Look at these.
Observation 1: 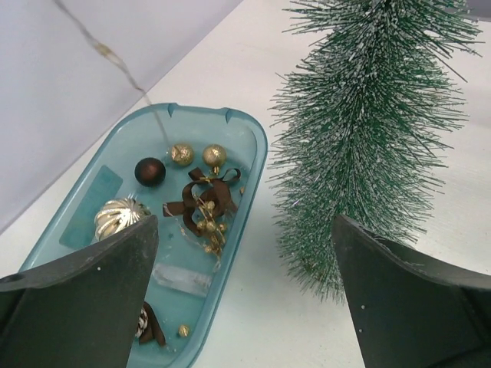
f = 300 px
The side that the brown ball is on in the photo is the left.
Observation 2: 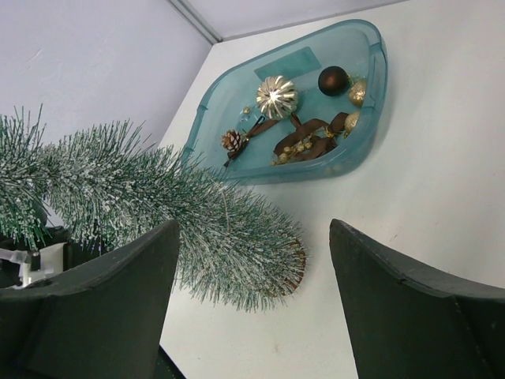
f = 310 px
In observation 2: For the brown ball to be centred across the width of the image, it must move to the left.
